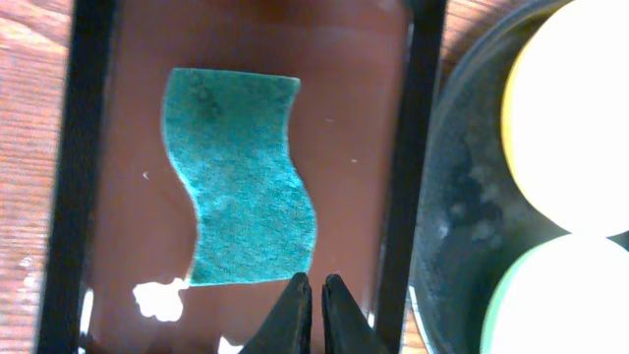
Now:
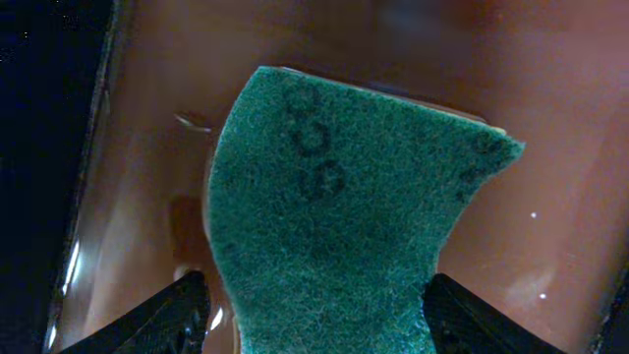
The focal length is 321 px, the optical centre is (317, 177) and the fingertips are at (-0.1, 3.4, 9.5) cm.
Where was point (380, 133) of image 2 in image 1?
[233, 87]
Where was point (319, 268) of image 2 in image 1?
[222, 154]
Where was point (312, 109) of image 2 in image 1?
[201, 82]
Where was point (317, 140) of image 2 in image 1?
[206, 94]
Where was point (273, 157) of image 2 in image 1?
[188, 106]
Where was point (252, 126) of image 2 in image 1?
[175, 95]
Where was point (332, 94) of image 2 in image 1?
[208, 74]
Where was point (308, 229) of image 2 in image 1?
[212, 136]
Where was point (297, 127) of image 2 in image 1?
[196, 91]
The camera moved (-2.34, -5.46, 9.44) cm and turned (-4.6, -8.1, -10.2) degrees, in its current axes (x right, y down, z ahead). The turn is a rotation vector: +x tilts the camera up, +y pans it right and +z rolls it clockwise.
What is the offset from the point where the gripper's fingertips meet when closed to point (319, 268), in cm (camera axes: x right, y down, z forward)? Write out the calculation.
In image 1: (222, 154)
Lens distortion: small
With the camera's turn undone = (222, 154) rotated by (4.6, 8.1, 10.2) degrees = (276, 117)
Parallax in y = 117 - 268 = -151 px
Pixels from centre = 117 - 177 = -60 px
Depth = (focal length × move down - pixels from centre × move ahead) / parallax = (321 × (-5.46) - (-60) × 9.44) / (-151) = (-1752.66 - (-566.4)) / (-151) = -1186.26 / (-151) = 7.9 cm
Right of the camera = (x - centre x) × depth / focal length = (319 - 317) × 7.9 / 321 = 0.0 cm
Down from the camera = (y - centre y) × depth / focal length = (268 - 177) × 7.9 / 321 = 2.2 cm
Offset = (right, down, depth) - fingertips = (0.0, 2.2, 7.9) - (-0.1, 3.4, 9.5) = (0.1, -1.2, -1.6) cm
Is that point where the fingertips would close? maybe
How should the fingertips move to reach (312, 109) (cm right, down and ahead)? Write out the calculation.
In image 1: (201, 82)
Lens distortion: small
With the camera's turn undone = (201, 82) rotated by (4.6, 8.1, 10.2) degrees = (268, 42)
Parallax in y = 42 - 109 = -67 px
Pixels from centre = 42 - 177 = -135 px
Depth = (focal length × move down - pixels from centre × move ahead) / parallax = (321 × (-5.46) - (-135) × 9.44) / (-67) = (-1752.66 - (-1274.4)) / (-67) = -478.26 / (-67) = 7.1 cm
Right of the camera = (x - centre x) × depth / focal length = (312 - 317) × 7.1 / 321 = -0.1 cm
Down from the camera = (y - centre y) × depth / focal length = (109 - 177) × 7.1 / 321 = -1.5 cm
Offset = (right, down, depth) - fingertips = (-0.1, -1.5, 7.1) - (-0.1, 3.4, 9.5) = (0.0, -4.9, -2.4) cm
Is that point where the fingertips would close? no
